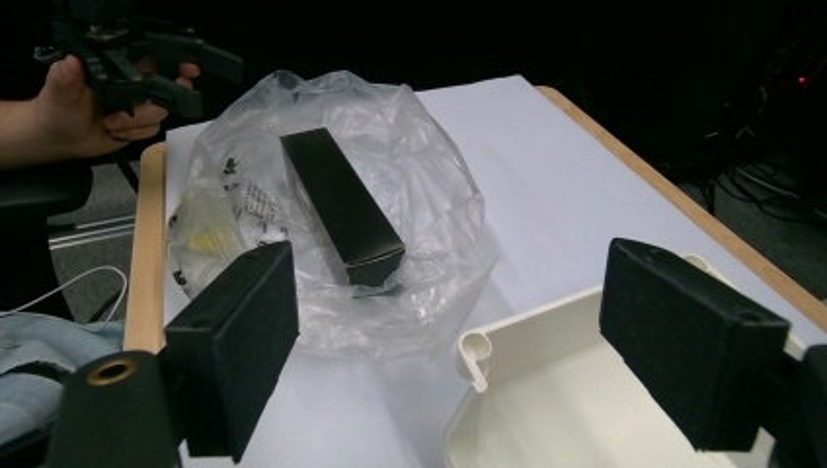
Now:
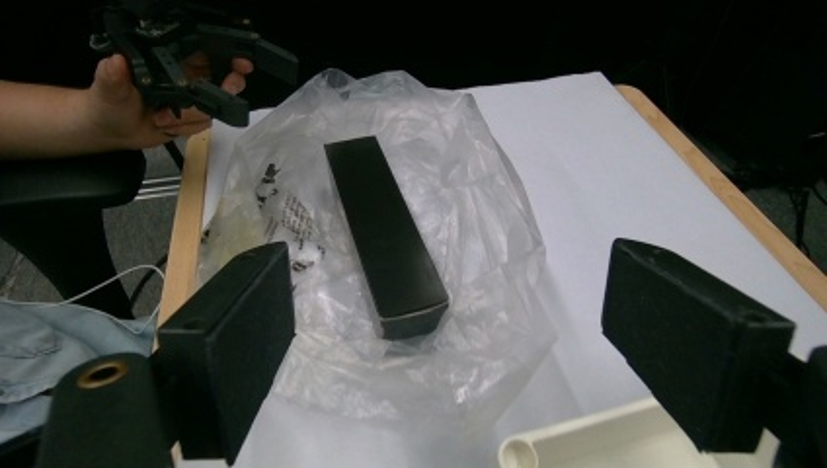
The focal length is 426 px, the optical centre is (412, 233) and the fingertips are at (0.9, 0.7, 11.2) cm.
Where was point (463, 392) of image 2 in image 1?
[424, 309]
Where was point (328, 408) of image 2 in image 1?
[305, 345]
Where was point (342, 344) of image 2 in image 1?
[313, 295]
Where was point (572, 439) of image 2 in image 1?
[519, 334]
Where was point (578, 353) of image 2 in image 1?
[516, 281]
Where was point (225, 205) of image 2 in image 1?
[190, 190]
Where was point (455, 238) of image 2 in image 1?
[406, 210]
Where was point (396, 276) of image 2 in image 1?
[356, 233]
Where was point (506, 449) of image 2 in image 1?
[464, 342]
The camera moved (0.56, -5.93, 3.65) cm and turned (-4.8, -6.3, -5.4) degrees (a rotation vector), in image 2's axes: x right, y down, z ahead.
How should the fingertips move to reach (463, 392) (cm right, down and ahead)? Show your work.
Match in image 1: (424, 309)
Lens distortion: small
With the camera's turn undone = (424, 309) rotated by (4.8, 6.3, 5.4) degrees = (465, 276)
Disparity in y = 276 - 392 = -116 px
Pixels from centre = 276 - 233 = 43 px
Depth = (focal length · move down - pixels from centre · move ahead) / disparity = (426 · (-5.93) - 43 · 3.65) / (-116) = (-2526.18 - 156.95) / (-116) = -2683.13 / (-116) = 23.1 cm
Right of the camera = (x - centre x) · depth / focal length = (463 - 412) · 23.1 / 426 = 2.8 cm
Down from the camera = (y - centre y) · depth / focal length = (392 - 233) · 23.1 / 426 = 8.6 cm
From the fingertips = (right, down, depth) - fingertips = (2.8, 8.6, 23.1) - (0.9, 0.7, 11.2) = (1.9, 7.9, 11.9) cm
Between the fingers? no
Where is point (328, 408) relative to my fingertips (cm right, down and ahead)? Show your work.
Match in image 1: (305, 345)
Lens distortion: small
With the camera's turn undone = (305, 345) rotated by (4.8, 6.3, 5.4) degrees = (347, 298)
Disparity in y = 298 - 408 = -110 px
Pixels from centre = 298 - 233 = 65 px
Depth = (focal length · move down - pixels from centre · move ahead) / disparity = (426 · (-5.93) - 65 · 3.65) / (-110) = (-2526.18 - 237.25) / (-110) = -2763.43 / (-110) = 25.1 cm
Right of the camera = (x - centre x) · depth / focal length = (328 - 412) · 25.1 / 426 = -4.9 cm
Down from the camera = (y - centre y) · depth / focal length = (408 - 233) · 25.1 / 426 = 10.3 cm
From the fingertips = (right, down, depth) - fingertips = (-4.9, 10.3, 25.1) - (0.9, 0.7, 11.2) = (-5.8, 9.6, 13.9) cm
Between the fingers? no
